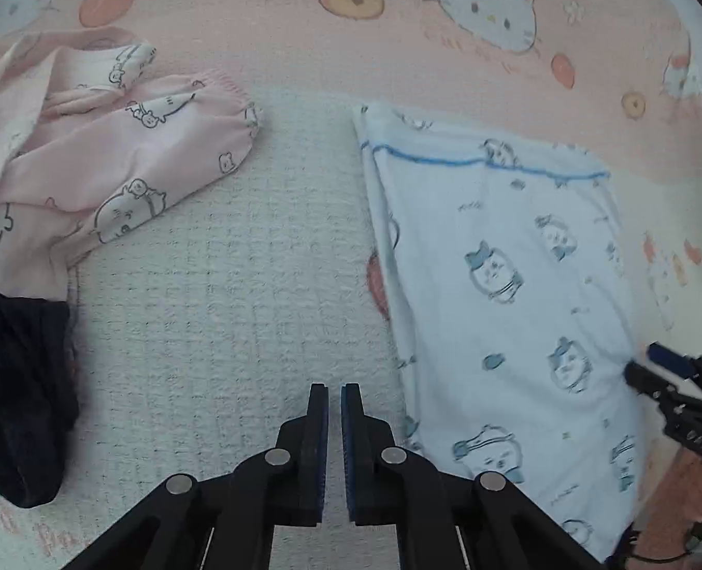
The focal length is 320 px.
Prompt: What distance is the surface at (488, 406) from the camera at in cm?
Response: 13.3 cm

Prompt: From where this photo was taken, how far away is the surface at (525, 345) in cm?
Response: 15.3 cm

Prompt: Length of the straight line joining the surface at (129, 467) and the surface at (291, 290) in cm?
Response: 11.3 cm

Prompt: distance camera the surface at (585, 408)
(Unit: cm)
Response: 15.0 cm

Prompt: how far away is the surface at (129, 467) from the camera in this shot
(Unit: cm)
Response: 9.8 cm

